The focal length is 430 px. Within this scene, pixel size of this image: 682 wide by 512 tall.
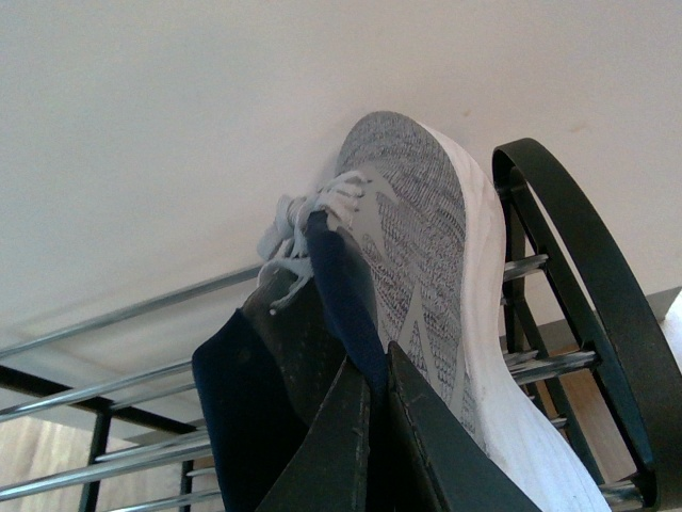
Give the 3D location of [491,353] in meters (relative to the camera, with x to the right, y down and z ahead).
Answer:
(0.047, 0.029, 0.131)

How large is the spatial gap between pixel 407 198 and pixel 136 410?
0.499 meters

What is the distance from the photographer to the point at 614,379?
0.522 ft

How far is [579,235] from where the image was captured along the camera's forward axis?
175mm

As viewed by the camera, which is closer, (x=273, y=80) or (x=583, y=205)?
(x=583, y=205)

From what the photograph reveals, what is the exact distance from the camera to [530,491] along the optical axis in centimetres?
11.4

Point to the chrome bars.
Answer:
(107, 320)

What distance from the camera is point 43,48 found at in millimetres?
215

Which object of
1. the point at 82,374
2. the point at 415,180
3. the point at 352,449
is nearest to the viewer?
the point at 352,449

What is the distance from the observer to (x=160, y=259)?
0.358m

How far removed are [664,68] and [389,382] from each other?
331mm

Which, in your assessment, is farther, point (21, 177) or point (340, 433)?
point (21, 177)

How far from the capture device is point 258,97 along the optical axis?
0.837 ft

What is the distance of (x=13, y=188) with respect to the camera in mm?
282

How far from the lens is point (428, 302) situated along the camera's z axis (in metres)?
0.139

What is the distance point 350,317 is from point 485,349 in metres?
0.061

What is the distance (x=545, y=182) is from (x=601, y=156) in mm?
196

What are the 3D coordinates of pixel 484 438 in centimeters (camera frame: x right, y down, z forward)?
(3.9, 4.8, 11.5)
